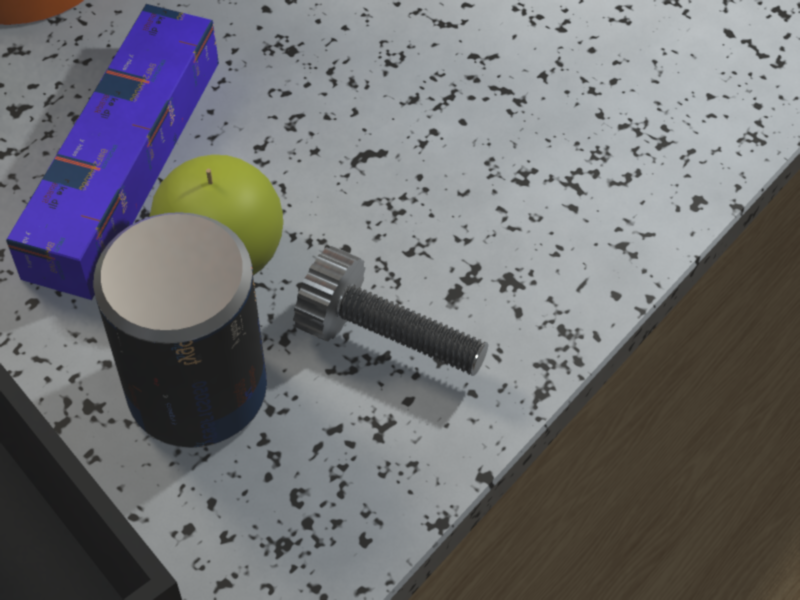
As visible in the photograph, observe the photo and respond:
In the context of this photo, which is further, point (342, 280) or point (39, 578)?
point (342, 280)

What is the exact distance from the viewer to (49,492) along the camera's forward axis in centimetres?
70.3

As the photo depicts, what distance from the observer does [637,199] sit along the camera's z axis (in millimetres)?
848

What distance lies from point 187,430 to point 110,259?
0.102m

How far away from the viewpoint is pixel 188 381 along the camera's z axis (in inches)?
27.45

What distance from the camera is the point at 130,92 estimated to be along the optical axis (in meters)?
0.840

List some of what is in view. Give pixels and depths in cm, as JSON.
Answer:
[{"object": "can", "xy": [183, 328], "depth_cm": 66.7}]

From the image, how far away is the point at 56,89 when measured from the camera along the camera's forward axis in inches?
35.14

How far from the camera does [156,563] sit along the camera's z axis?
23.32 inches

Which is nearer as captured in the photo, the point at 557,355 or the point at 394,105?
the point at 557,355

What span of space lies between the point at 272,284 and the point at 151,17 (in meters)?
0.187

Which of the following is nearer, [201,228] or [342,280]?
[201,228]

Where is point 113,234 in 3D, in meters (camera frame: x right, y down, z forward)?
(-0.158, -0.036, 0.811)

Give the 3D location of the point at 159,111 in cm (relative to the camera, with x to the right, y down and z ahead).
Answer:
(-13.6, -10.7, 83.2)

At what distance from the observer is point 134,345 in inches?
26.63

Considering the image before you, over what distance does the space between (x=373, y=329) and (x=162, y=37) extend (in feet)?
0.761

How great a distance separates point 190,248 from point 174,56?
8.05 inches

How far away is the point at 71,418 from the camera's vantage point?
76.6 cm
